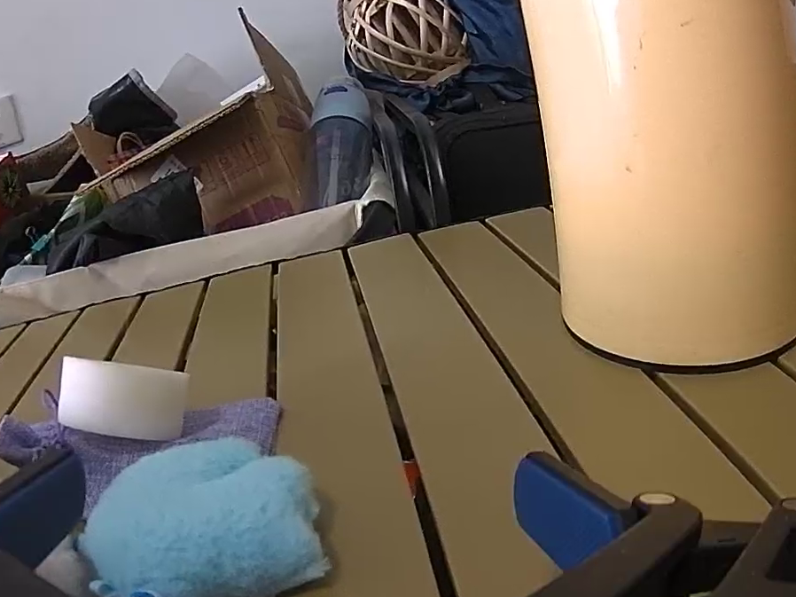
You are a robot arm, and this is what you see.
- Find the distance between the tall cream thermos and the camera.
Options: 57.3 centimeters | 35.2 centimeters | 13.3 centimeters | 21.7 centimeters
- 21.7 centimeters
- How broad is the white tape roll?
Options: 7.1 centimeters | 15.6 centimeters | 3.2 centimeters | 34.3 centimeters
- 3.2 centimeters
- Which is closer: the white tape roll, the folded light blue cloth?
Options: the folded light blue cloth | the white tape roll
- the folded light blue cloth
